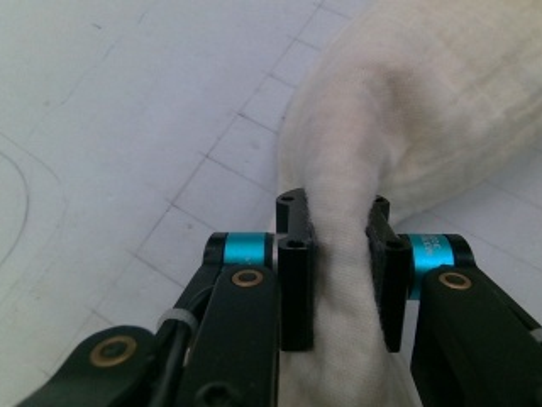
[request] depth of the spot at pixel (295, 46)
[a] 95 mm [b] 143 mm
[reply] b
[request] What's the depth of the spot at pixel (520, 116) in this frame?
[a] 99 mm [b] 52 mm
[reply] a
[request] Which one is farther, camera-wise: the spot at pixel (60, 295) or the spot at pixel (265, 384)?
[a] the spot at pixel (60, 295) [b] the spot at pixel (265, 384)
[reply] a
